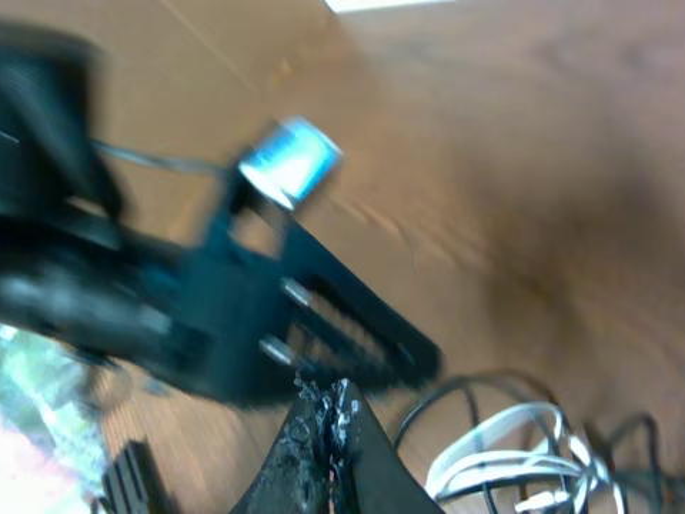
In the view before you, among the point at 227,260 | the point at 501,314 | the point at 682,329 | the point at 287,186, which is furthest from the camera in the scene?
the point at 501,314

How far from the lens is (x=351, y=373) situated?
0.550ft

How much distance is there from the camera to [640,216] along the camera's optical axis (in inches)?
13.74

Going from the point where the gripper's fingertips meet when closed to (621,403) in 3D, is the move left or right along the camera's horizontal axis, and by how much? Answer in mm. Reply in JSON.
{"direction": "right", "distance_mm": 180}

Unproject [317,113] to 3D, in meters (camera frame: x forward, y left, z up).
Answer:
(0.709, 0.039, 0.220)

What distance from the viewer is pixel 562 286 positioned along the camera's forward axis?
0.358 metres

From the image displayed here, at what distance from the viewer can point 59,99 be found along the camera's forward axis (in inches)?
5.95

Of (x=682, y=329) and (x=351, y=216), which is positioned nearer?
(x=682, y=329)

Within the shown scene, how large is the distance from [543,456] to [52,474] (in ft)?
3.301

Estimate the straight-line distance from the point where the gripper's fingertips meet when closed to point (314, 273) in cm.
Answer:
7.9

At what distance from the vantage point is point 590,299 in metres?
0.342

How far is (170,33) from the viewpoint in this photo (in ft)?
2.416

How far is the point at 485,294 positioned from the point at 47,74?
13.43 inches

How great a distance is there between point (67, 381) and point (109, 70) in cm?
59.4

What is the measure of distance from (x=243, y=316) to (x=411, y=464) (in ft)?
0.860

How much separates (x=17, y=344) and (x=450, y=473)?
0.816m

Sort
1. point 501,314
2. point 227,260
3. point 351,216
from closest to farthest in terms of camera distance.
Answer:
point 227,260 → point 501,314 → point 351,216

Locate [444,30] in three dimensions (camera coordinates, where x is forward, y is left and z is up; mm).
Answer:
(613, -133, 297)

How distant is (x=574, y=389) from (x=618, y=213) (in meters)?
0.138

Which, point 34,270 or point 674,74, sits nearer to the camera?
point 34,270

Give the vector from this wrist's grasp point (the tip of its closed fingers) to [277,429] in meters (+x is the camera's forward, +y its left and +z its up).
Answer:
(0.363, 0.059, -0.137)

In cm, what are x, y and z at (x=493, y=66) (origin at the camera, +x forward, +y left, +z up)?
(52.4, -16.7, 21.2)

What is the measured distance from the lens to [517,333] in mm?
360

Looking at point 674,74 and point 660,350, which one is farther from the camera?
point 674,74

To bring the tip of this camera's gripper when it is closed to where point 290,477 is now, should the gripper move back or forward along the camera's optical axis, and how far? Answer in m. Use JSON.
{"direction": "back", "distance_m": 0.034}

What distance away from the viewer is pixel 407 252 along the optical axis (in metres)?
0.466

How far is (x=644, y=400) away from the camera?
0.293m
